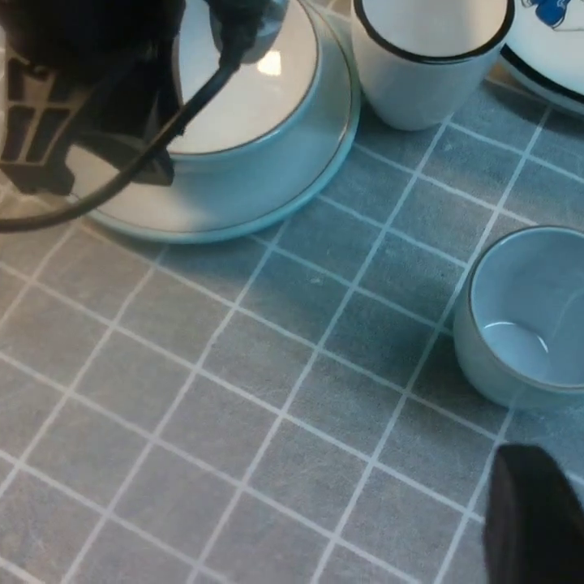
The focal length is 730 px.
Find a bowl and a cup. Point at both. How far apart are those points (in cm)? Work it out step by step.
Bowl: at (553, 305), depth ≈ 35.2 cm
Cup: at (427, 43), depth ≈ 35.6 cm
Offset in the image plane ≈ 14.0 cm
Depth offset = 35.6 − 35.2 = 0.4 cm
Straight-line distance = √(offset in the image plane² + depth offset²) = √(14.0² + 0.4²) = 14.0 cm
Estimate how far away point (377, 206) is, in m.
0.40
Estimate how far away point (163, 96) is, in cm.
31.3
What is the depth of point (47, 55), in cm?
27.1
